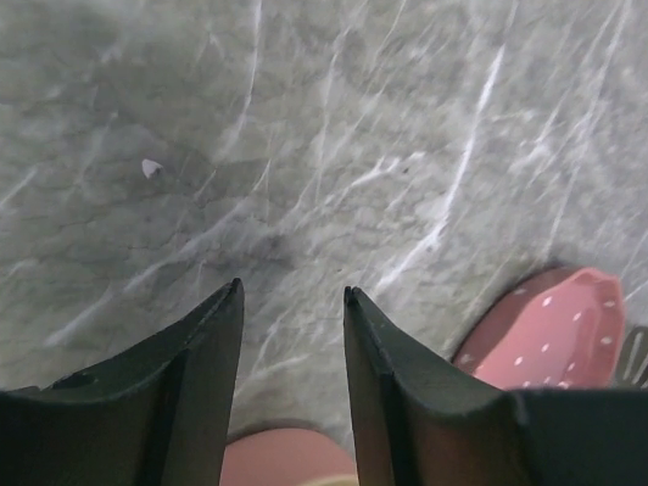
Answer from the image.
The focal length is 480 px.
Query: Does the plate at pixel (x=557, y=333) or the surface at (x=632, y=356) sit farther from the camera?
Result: The surface at (x=632, y=356)
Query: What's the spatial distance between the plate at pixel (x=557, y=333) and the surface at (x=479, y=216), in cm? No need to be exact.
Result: 14 cm
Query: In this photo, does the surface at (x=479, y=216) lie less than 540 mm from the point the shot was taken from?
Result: Yep
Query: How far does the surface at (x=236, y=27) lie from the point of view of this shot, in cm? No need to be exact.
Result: 15 cm
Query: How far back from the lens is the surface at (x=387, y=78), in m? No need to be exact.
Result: 0.20 m
